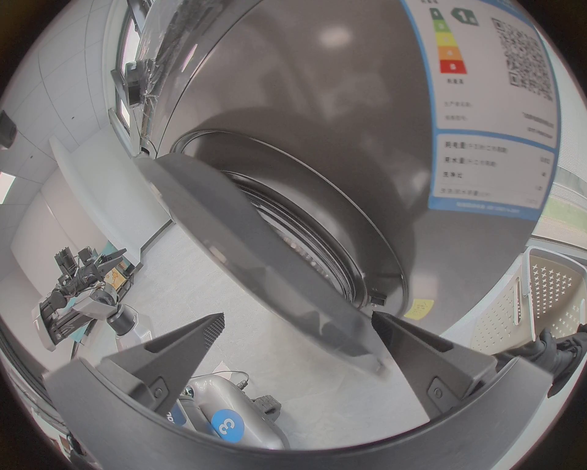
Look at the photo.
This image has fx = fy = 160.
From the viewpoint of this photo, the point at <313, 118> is 6.3 cm away.
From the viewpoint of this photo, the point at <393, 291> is 13.2 cm away.
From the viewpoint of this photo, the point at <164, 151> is 16.5 cm away.
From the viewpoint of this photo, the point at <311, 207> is 11.7 cm away.
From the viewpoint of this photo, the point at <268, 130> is 8.0 cm away.
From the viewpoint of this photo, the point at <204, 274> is 114.9 cm away.
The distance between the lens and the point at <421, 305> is 11.7 cm.
